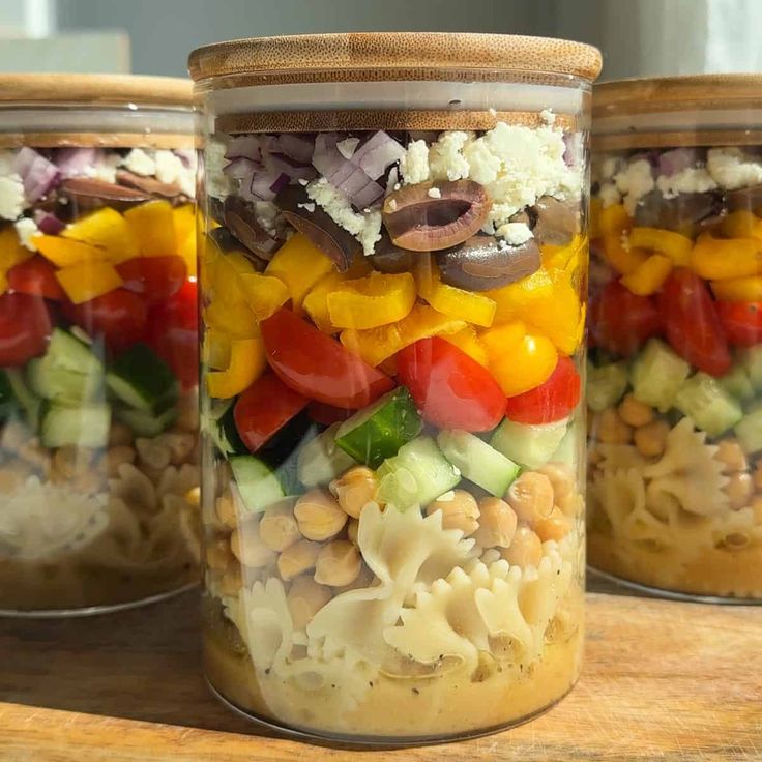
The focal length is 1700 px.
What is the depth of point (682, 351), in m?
0.499
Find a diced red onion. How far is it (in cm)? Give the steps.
Pixel: (35, 173)
Opposite edges: (25, 146), (44, 195)
Size in the image = sqrt((44 - 25)^2 + (195 - 146)^2) = 53 px
Real size: about 1.5 cm
Distance = focal length * real size / size in the image = 1700 * 1.5 / 53 = 48.1 cm
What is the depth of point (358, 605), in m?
0.415
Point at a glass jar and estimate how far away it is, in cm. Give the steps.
Pixel: (392, 381)
Opposite edges: (392, 738), (398, 34)
Size in the image = sqrt((398 - 392)^2 + (738 - 34)^2) = 704 px
Real size: about 17.1 cm
Distance = focal length * real size / size in the image = 1700 * 17.1 / 704 = 41.3 cm
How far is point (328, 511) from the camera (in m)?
0.412
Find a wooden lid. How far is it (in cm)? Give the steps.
Pixel: (390, 57)
Opposite edges: (188, 60), (598, 54)
Size in the image = sqrt((598 - 188)^2 + (60 - 54)^2) = 410 px
Real size: about 9.5 cm
Distance = focal length * real size / size in the image = 1700 * 9.5 / 410 = 39.4 cm
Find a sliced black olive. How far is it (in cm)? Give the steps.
Pixel: (487, 263)
Opposite edges: (439, 268), (539, 258)
Size in the image = sqrt((539 - 439)^2 + (268 - 258)^2) = 100 px
Real size: about 2.4 cm
Distance = focal length * real size / size in the image = 1700 * 2.4 / 100 = 40.8 cm
